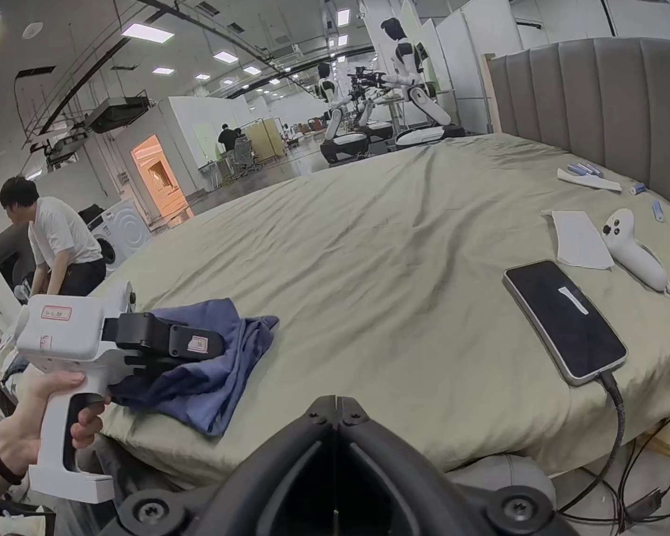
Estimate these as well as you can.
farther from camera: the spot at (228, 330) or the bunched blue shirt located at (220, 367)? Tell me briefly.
Farther: the spot at (228, 330)
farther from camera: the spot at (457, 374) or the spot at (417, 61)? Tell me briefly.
Farther: the spot at (417, 61)
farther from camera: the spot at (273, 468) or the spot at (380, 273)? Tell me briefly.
Farther: the spot at (380, 273)
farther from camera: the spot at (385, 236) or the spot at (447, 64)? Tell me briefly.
Farther: the spot at (447, 64)
